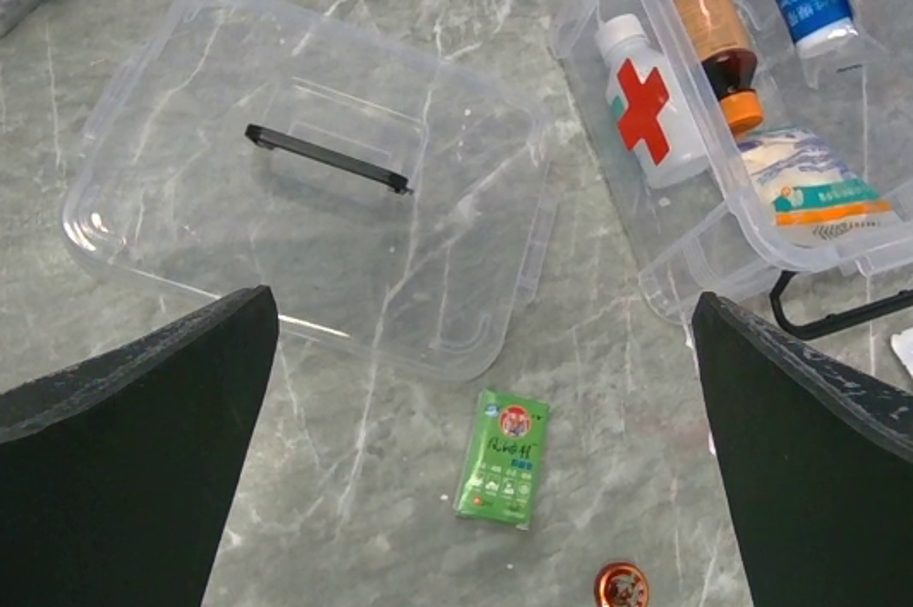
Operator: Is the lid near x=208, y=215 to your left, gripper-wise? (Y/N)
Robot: Y
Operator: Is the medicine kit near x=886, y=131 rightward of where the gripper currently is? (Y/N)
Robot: Y
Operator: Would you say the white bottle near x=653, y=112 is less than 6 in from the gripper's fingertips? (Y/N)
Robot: N
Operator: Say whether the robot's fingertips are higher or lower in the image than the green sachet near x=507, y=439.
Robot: higher
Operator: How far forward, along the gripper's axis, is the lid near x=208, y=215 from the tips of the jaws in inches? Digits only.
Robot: 6
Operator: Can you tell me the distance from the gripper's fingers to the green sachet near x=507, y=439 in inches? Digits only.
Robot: 9
